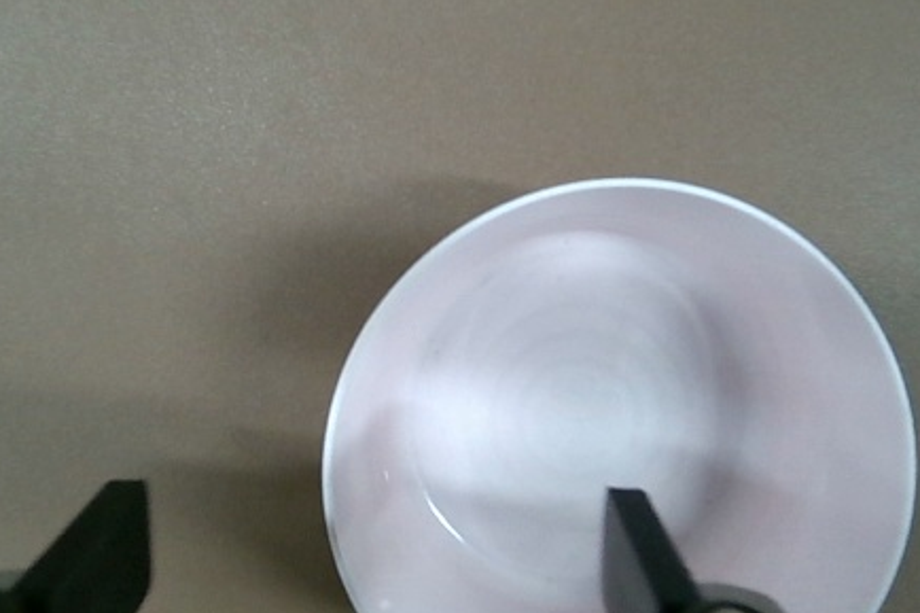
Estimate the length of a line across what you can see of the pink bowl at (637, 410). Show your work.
True size ≈ 12.1 cm
Opposite edges: (325, 516), (899, 371)
Size in the image = sqrt((899 - 325)^2 + (516 - 371)^2) = 592 px
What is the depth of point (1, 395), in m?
0.203
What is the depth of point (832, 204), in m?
0.208
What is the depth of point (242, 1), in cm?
20.2
